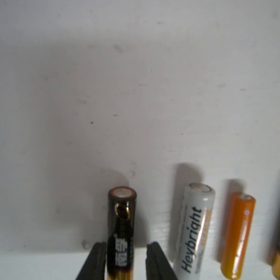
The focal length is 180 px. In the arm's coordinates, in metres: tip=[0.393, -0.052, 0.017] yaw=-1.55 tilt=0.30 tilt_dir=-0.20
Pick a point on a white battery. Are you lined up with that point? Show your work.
White battery: at (195, 234)
Spot straight below the gripper: (128, 249)
Offset right in the image ≈ 0.031 m
Offset up in the image ≈ 0.013 m
Image right, in the arm's axes = (cos(yaw), sin(yaw)) = (cos(-1.55), sin(-1.55)) = (0.021, -1.000)
Image up, in the arm's axes = (-sin(yaw), cos(yaw)) = (1.000, 0.021)
Move = offset right × image right + offset up × image up = 0.031 × (0.021, -1.000) + 0.013 × (1.000, 0.021) = (0.014, -0.031) m
Goal = tip + move = (0.393, -0.052) + (0.014, -0.031) = (0.407, -0.083) m
Length of the move = √(0.014² + (-0.031)²) = 0.034 m
Lined up (within 0.02 m)? 0.034 ≥ 0.02, so no
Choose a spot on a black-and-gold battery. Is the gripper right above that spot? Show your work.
Black-and-gold battery: at (121, 240)
Spot straight below the gripper: (128, 249)
Offset right in the image ≈ -0.004 m
Offset up in the image ≈ 0.012 m
Image right, in the arm's axes = (cos(yaw), sin(yaw)) = (cos(-1.55), sin(-1.55)) = (0.021, -1.000)
Image up, in the arm's axes = (-sin(yaw), cos(yaw)) = (1.000, 0.021)
Move = offset right × image right + offset up × image up = -0.004 × (0.021, -1.000) + 0.012 × (1.000, 0.021) = (0.012, 0.004) m
Goal = tip + move = (0.393, -0.052) + (0.012, 0.004) = (0.405, -0.048) m
Length of the move = √(0.012² + 0.004²) = 0.013 m
Lined up (within 0.02 m)? 0.013 < 0.02, so yes
